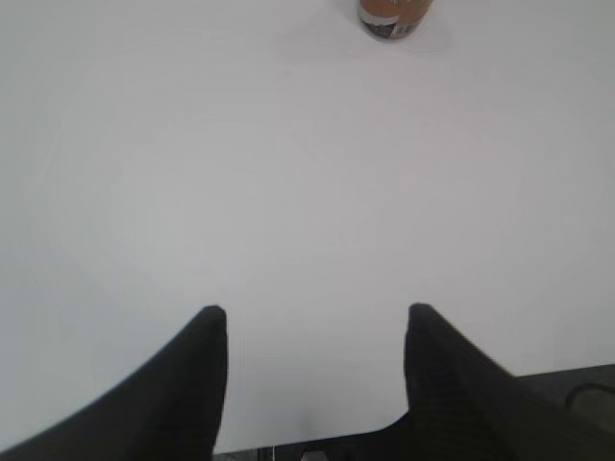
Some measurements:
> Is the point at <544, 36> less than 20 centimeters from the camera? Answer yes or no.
No
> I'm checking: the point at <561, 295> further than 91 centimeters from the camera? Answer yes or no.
No
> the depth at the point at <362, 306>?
About 35.0 centimeters
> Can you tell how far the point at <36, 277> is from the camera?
About 32.8 centimeters
